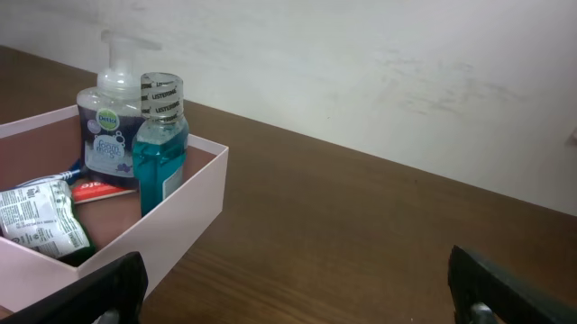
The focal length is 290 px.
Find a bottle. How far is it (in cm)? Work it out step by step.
Position in the image: (160, 145)
Endpoints: (135, 143), (186, 148)
Size in the image = √((186 - 135)² + (148 - 143)²) = 51 px
Physical size ≈ 4.3 cm
Depth = focal length × physical size / size in the image = 290 × 4.3 / 51 = 24.5 cm
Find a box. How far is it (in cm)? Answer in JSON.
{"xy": [41, 140], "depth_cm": 31.4}
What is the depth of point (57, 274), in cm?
17.2
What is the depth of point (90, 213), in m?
0.32
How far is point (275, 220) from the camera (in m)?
0.38
